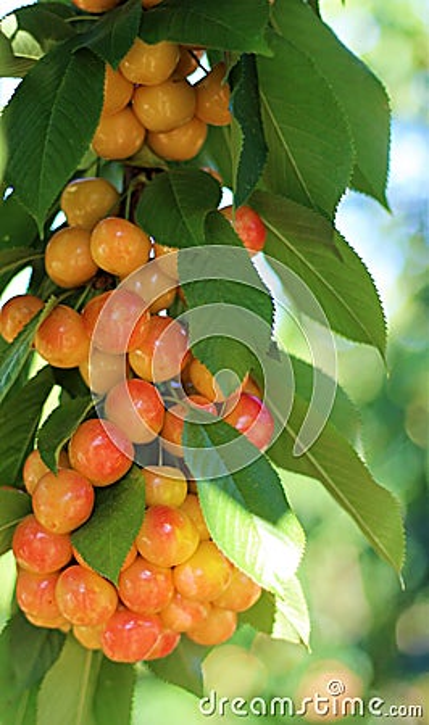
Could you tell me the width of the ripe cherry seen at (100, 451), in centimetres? roughly 2.2cm
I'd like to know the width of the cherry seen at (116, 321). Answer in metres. roughly 0.022m
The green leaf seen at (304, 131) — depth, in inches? roughly 21.3in
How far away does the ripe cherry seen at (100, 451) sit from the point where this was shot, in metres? roughly 0.515m
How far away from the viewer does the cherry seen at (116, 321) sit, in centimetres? roughly 52.0cm
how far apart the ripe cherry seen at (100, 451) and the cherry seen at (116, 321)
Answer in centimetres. roughly 4.4cm
